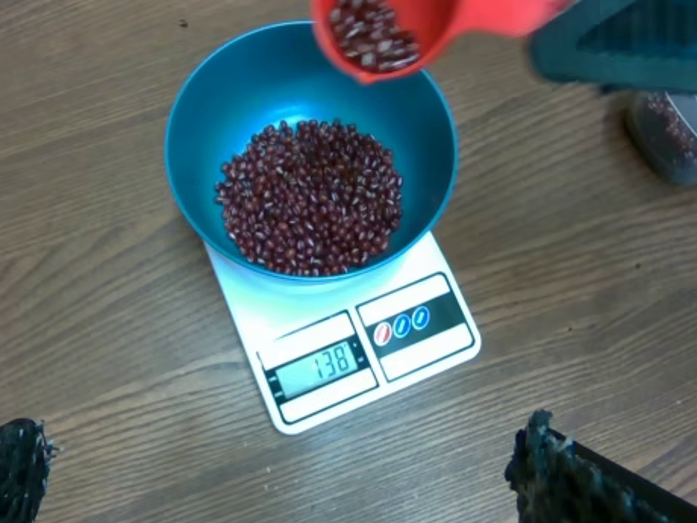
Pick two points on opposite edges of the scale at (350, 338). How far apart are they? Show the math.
True span ~ 15.1 cm
Opposite edges: (243, 343), (447, 265)
Apparent span = sqrt((447 - 243)**2 + (343 - 265)**2) = 218 px
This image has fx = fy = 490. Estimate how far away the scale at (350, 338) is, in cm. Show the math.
Depth = focal length * true span / apparent span = 490 * 15.1 / 218 = 33.9 cm
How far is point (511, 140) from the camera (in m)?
0.399
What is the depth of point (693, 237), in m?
0.375
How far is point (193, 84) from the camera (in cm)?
29.2
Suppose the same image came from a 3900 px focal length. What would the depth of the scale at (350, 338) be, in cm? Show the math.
Depth = focal length * true span / apparent span = 3900 * 15.1 / 218 = 270.1 cm
